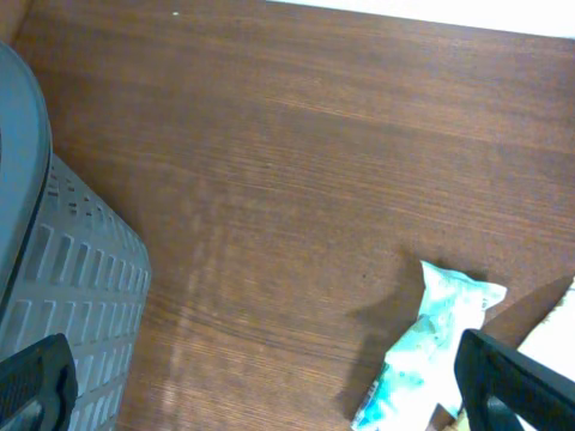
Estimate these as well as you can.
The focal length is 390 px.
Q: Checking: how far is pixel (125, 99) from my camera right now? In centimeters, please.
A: 47.8 cm.
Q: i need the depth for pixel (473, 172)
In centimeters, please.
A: 43.8 cm.
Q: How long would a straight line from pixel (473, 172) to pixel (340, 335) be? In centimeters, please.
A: 23.1 cm.
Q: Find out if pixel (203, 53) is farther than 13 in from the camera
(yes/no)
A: Yes.
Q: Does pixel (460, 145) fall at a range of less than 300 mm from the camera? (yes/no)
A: No.
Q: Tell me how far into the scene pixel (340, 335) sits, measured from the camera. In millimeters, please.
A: 397 mm.
